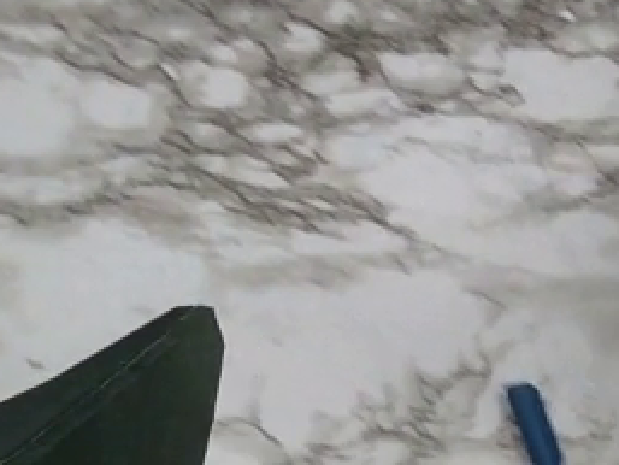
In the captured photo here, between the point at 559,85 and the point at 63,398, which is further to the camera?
the point at 559,85

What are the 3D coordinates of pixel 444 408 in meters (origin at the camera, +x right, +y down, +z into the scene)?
(0.054, 0.070, 0.372)

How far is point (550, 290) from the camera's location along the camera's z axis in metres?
0.39

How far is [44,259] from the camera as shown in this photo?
1.279ft

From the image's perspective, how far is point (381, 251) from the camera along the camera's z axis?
39.7cm

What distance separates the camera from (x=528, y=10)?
451mm

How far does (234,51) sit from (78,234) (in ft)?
0.35

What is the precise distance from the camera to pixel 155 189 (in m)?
0.40

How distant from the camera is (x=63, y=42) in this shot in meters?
0.43

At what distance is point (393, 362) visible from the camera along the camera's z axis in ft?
1.24

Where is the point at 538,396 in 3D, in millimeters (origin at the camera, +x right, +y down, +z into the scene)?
(91, 65, 368)

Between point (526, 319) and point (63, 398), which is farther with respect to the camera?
point (526, 319)

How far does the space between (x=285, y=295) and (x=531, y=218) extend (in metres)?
0.11

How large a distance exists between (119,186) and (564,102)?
203 millimetres

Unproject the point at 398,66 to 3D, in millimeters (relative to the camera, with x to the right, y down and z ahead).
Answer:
(42, -77, 434)

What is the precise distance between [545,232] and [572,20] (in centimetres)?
11.8

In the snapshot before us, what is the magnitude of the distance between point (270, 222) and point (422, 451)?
0.370 feet

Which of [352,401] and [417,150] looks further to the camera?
[417,150]

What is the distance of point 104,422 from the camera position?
110mm

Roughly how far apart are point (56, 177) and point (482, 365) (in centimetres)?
19.0

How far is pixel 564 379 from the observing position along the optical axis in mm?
378

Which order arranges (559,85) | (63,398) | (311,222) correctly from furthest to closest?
(559,85) → (311,222) → (63,398)

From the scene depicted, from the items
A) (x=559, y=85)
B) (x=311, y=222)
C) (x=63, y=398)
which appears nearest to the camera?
(x=63, y=398)
